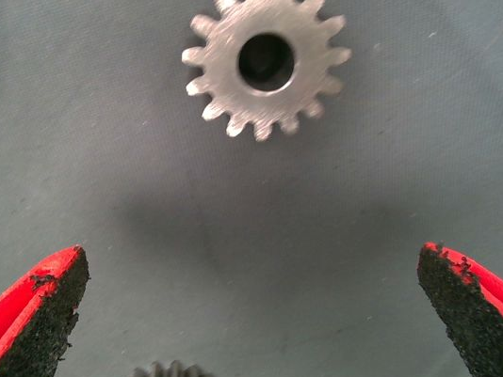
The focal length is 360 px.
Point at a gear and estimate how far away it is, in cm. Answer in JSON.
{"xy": [268, 19], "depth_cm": 8.6}
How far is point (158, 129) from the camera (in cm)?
12.2
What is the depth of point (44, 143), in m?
0.122
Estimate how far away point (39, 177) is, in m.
0.127
